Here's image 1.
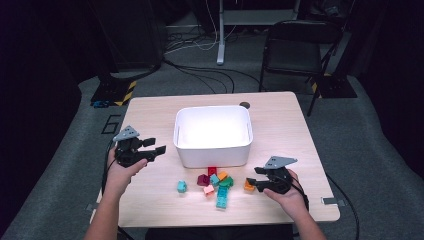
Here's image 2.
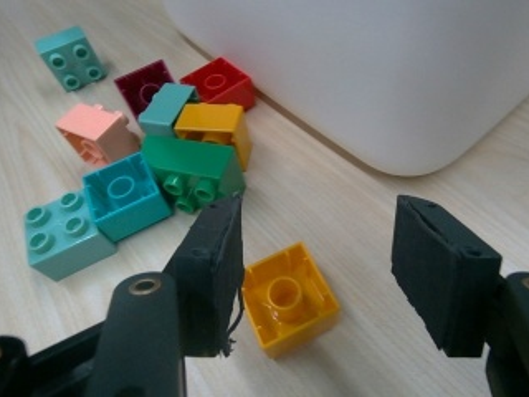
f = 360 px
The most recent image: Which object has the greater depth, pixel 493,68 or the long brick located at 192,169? Looks like the long brick located at 192,169.
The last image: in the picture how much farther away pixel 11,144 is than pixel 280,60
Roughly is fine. That's about 63 mm.
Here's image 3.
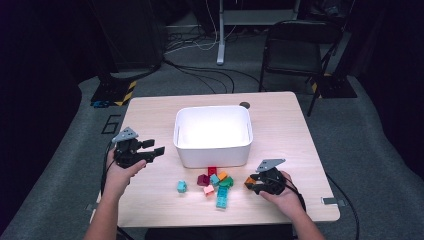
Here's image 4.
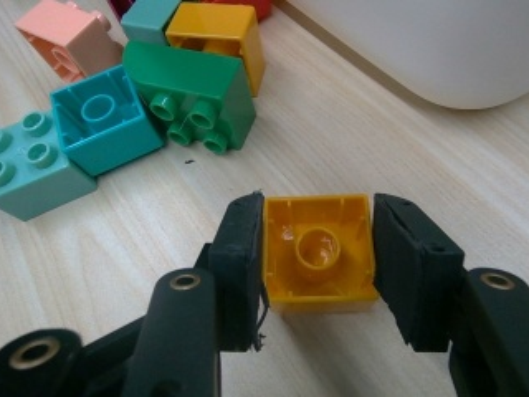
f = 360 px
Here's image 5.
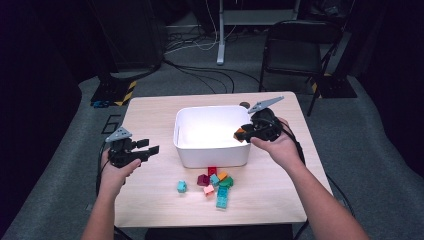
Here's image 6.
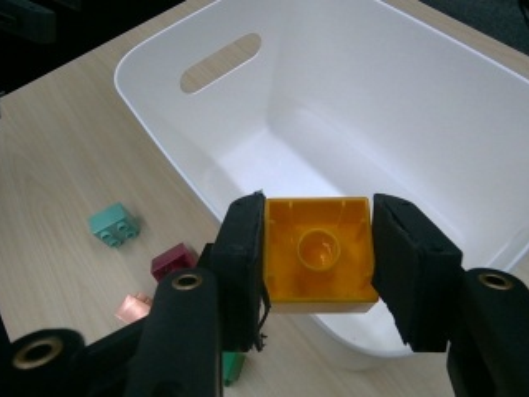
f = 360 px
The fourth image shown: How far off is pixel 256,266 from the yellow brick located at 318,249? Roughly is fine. I'd say 20 mm.
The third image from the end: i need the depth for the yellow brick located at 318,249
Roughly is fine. Roughly 93 mm.
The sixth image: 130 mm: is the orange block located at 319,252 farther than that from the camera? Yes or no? No
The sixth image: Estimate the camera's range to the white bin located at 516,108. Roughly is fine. Roughly 205 mm.
